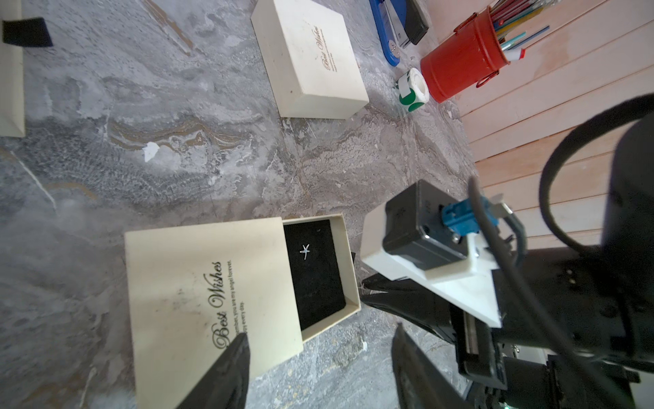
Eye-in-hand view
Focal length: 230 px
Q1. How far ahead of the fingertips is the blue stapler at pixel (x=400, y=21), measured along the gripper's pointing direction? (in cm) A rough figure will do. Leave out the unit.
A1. 35

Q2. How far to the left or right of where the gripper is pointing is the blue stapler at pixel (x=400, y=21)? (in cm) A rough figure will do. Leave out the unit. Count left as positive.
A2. -12

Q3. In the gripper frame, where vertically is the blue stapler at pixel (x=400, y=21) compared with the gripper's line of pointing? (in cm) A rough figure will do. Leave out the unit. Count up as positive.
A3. 17

